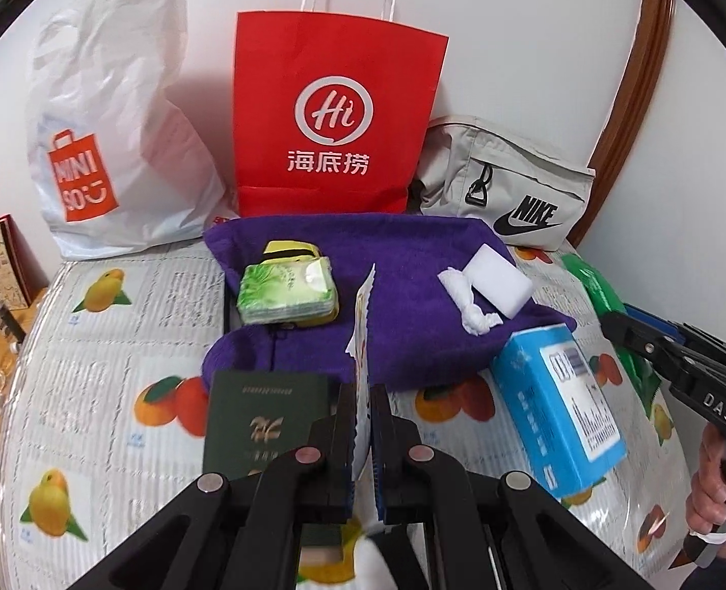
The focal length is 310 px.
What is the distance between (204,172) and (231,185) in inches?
2.31

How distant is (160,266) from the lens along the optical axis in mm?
309

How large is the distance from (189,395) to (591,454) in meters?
0.34

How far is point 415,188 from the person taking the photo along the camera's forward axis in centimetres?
44.4

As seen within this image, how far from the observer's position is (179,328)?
26.3cm

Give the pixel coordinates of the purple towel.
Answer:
[407, 275]

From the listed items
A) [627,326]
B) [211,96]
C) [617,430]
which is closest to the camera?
[627,326]

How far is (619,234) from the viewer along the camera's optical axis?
0.53 metres

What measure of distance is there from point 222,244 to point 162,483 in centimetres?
23.3

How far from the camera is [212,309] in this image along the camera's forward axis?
286mm

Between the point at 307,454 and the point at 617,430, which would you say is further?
the point at 617,430

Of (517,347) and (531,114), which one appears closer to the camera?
(517,347)

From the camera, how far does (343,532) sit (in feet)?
0.58

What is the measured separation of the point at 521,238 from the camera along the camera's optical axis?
1.503ft

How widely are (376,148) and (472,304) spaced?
213 millimetres

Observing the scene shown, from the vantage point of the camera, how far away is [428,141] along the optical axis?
420mm

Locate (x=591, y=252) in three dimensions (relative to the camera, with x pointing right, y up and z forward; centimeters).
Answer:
(56.5, 11.4, 62.0)

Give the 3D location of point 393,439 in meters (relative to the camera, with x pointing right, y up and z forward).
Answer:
(0.009, -0.041, 0.081)
